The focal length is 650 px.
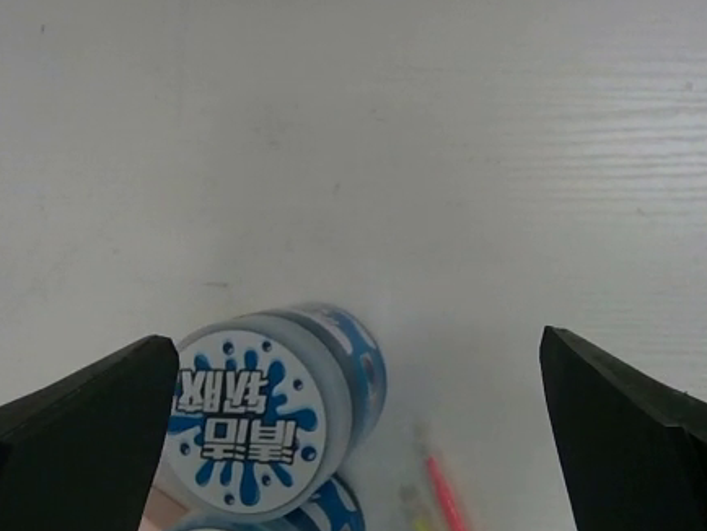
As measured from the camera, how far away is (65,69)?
0.977 feet

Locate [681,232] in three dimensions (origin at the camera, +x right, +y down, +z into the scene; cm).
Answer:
(12.0, -1.2, 22.9)

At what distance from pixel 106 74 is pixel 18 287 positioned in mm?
108

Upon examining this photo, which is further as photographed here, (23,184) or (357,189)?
(23,184)

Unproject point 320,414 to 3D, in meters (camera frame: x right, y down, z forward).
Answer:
(-0.010, 0.045, 0.194)

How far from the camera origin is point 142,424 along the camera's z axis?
0.428 feet

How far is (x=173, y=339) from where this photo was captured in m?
0.285

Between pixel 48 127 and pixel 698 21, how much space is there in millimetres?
277

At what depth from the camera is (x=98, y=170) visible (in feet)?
0.964

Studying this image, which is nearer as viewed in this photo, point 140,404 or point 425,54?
point 140,404

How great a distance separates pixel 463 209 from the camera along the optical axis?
0.250 m

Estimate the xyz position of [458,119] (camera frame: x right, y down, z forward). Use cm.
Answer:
(4.1, -5.7, 25.0)

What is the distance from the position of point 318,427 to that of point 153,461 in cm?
6.6

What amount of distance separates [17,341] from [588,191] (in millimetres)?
263

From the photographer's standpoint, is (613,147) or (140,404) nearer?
(140,404)

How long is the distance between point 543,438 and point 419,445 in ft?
0.158

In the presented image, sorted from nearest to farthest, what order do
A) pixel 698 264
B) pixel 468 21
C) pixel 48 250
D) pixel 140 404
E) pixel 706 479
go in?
pixel 706 479, pixel 140 404, pixel 698 264, pixel 468 21, pixel 48 250

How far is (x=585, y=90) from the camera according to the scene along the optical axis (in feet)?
0.777

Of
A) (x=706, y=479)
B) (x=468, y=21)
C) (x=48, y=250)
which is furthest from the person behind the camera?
(x=48, y=250)

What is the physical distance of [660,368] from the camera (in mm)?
231

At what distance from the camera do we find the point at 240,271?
0.904 feet

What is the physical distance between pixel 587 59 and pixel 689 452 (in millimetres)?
193

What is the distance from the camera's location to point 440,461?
25.3 centimetres
